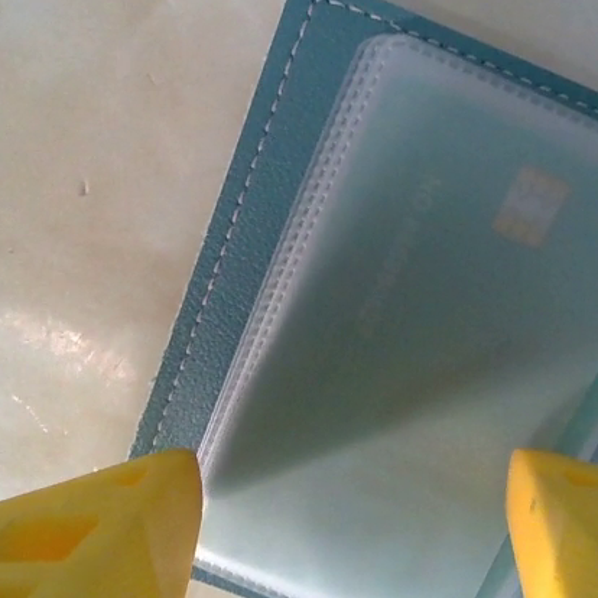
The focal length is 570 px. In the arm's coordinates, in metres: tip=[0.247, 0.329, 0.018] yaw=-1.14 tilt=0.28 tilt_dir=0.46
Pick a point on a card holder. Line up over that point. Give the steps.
Card holder: pixel (457, 246)
Where the gripper would land: (356, 463)
Offset right in the image ≈ 0.016 m
Offset up in the image ≈ 0.038 m
Image right, in the arm's axes = (cos(yaw), sin(yaw)) = (cos(-1.14), sin(-1.14)) = (0.418, -0.909)
Image up, in the arm's axes = (-sin(yaw), cos(yaw)) = (0.909, 0.418)
Move = offset right · image right + offset up · image up = 0.016 · (0.418, -0.909) + 0.038 · (0.909, 0.418) = (0.041, 0.001) m
Goal = tip + move = (0.247, 0.329) + (0.041, 0.001) = (0.288, 0.330) m
Distance to move = √(0.041² + 0.001²) = 0.041 m
Lined up already (within 0.02 m)? 0.041 ≥ 0.02, so no
